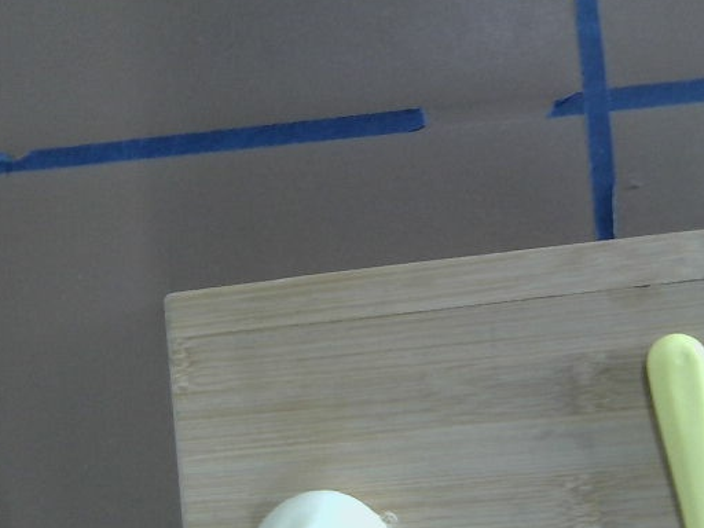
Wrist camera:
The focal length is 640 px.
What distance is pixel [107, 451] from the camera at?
29.3 cm

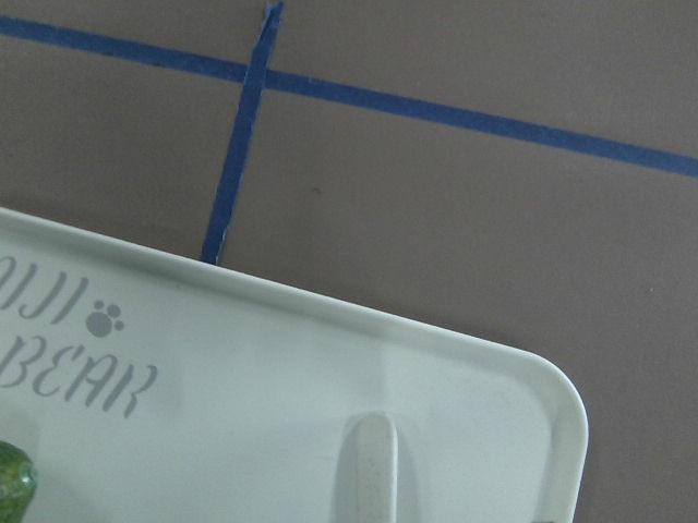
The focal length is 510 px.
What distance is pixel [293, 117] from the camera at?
23.4 cm

